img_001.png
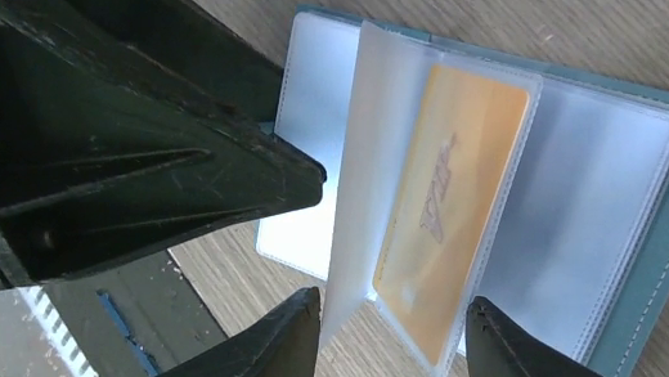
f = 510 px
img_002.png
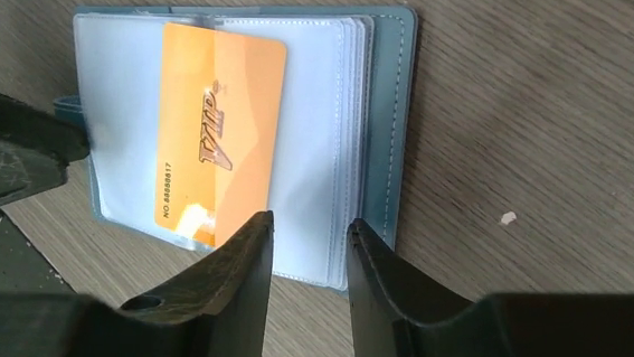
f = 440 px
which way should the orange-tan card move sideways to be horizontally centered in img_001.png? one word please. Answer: Left
